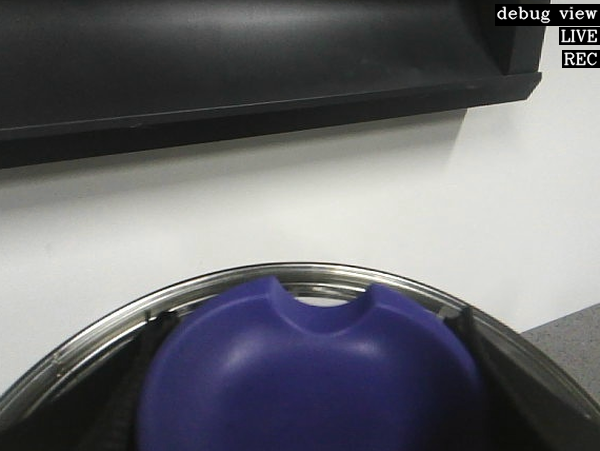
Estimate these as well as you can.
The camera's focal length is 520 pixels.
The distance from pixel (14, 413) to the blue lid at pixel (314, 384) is ninety-one millimetres.
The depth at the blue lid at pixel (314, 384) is ninety-one millimetres.
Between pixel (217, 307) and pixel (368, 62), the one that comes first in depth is pixel (217, 307).
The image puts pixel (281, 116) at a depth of three hundred nineteen millimetres.
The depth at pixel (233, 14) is three hundred seventeen millimetres.
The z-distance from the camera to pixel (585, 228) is six hundred five millimetres.
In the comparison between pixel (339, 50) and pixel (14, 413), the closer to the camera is pixel (14, 413).
